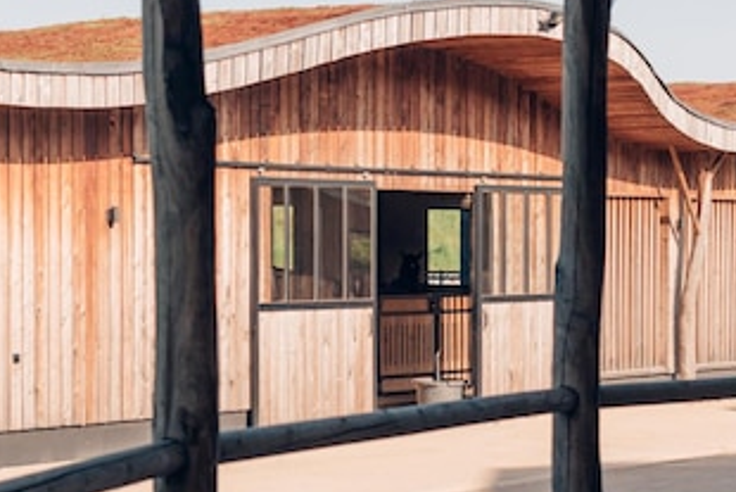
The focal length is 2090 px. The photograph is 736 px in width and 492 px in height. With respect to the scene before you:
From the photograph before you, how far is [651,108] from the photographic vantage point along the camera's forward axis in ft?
71.1

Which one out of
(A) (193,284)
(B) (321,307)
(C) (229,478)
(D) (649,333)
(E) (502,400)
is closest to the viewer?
(A) (193,284)

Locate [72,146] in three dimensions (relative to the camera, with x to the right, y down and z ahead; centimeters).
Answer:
(-238, -80, 1687)

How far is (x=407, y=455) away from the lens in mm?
17736

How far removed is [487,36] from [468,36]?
21cm

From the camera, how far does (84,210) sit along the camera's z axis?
16.9 metres

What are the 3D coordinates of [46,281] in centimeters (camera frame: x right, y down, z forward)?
(-257, 28, 1669)

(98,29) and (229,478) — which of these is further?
(98,29)

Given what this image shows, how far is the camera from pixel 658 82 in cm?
2145

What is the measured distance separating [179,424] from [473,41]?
15.6m

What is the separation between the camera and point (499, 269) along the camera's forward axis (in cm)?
2135

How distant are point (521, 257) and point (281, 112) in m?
4.02

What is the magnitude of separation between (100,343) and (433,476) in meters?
3.10

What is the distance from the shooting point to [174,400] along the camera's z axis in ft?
14.6

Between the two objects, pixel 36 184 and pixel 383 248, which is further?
pixel 383 248

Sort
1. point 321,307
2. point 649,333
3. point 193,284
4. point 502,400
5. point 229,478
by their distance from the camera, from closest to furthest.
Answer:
point 193,284, point 502,400, point 229,478, point 321,307, point 649,333

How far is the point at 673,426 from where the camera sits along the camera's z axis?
2030 cm

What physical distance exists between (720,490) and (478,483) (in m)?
1.80

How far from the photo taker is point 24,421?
54.3 ft

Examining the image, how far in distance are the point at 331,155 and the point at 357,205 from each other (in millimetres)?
602

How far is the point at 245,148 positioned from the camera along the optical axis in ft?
59.9

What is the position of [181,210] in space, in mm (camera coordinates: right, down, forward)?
(-394, -75, 4428)

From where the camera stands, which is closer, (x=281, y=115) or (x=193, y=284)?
(x=193, y=284)
